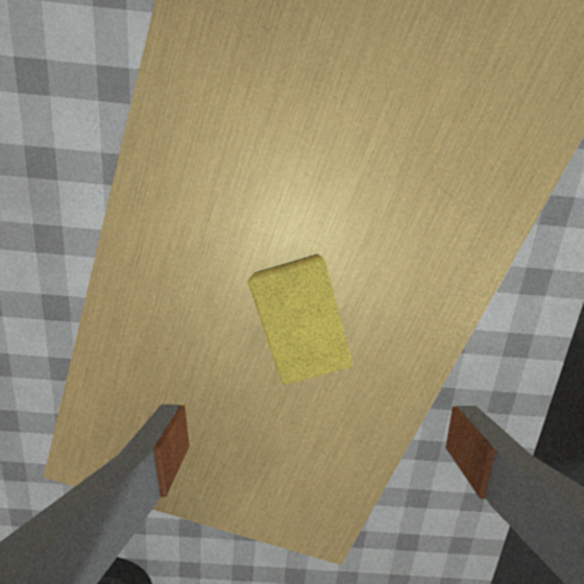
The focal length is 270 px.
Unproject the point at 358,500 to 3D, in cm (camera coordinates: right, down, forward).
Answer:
(6.8, 21.4, 28.3)

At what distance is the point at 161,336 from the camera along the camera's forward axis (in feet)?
0.797

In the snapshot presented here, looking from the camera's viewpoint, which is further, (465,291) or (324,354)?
(465,291)

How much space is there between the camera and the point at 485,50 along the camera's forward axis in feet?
0.646

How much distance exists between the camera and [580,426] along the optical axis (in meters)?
1.145

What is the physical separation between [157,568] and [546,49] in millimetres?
592

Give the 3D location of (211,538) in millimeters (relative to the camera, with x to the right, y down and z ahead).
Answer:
(-86, 264, 294)

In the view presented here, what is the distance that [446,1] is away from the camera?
0.624 ft

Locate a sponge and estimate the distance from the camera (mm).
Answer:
(300, 319), 206 mm

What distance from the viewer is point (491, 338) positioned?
24.5cm

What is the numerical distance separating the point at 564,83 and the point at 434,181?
0.365 ft

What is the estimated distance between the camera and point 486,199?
0.719ft

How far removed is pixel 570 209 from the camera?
221 mm

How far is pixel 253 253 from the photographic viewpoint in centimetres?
22.8

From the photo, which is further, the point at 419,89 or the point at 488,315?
the point at 488,315

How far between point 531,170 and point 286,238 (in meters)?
0.199

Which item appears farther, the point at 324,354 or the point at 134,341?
the point at 134,341

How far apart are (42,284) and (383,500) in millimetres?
381
